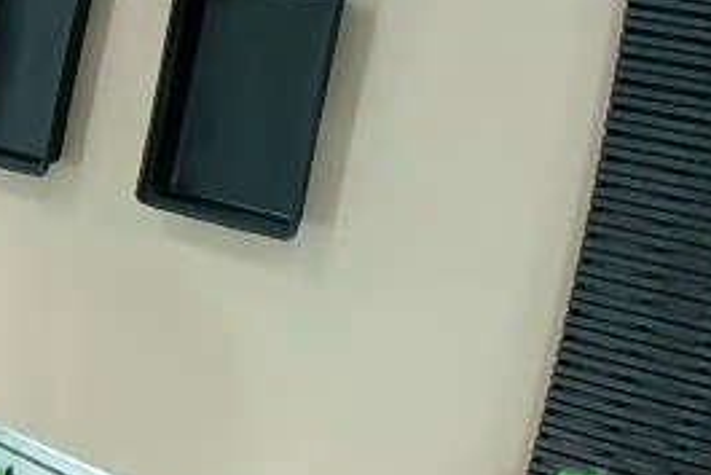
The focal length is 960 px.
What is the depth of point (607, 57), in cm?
57.3
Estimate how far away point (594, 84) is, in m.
0.577
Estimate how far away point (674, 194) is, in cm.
53.1
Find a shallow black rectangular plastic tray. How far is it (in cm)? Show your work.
Location: (250, 41)
Edge pixels: (161, 74), (319, 105)
Span in pixels = sqrt((319 - 161)^2 + (105 - 74)^2) = 161 px
Actual span: about 12.2 cm
Distance = focal length * actual span / span in pixels = 960 * 12.2 / 161 = 72.7 cm
